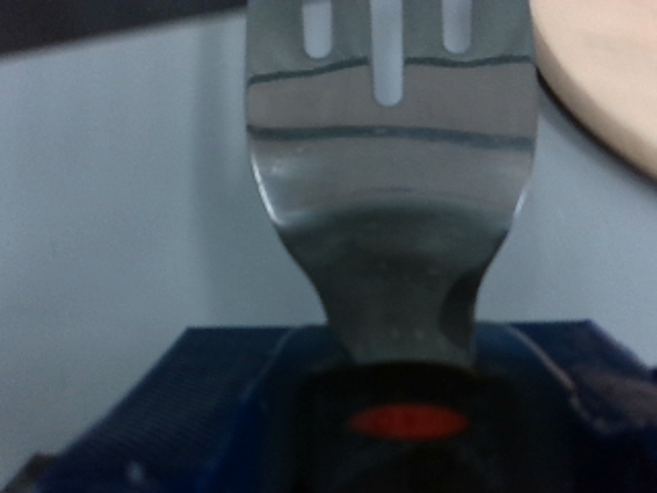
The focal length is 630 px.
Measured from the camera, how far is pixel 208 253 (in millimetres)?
150

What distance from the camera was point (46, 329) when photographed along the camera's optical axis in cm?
14.1

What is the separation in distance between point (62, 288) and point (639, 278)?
13.4 cm

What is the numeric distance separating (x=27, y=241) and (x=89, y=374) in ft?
0.12

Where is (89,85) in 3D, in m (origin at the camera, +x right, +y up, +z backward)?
(-0.067, 0.043, -0.170)

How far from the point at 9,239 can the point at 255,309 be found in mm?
61

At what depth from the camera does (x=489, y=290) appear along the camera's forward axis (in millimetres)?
147

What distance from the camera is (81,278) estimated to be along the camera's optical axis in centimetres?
14.7

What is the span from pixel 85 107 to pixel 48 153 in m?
0.02

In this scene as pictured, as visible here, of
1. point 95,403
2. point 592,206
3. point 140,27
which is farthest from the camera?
point 140,27

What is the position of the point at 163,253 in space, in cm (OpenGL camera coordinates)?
(-4.2, -0.2, -15.0)

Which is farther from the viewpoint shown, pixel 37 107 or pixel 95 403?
pixel 37 107

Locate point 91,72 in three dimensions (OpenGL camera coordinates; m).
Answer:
(-0.067, 0.047, -0.171)

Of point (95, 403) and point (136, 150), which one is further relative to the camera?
point (136, 150)

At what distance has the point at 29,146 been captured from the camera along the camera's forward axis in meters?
0.16

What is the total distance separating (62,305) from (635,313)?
0.13m

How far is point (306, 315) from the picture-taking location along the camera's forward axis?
0.472 ft

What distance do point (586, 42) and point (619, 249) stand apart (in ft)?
0.17

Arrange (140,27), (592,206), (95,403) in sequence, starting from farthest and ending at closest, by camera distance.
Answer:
1. (140,27)
2. (592,206)
3. (95,403)

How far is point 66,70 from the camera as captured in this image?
0.562ft

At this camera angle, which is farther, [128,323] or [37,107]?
[37,107]

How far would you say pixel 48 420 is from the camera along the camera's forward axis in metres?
0.13

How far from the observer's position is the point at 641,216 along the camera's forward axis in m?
0.15
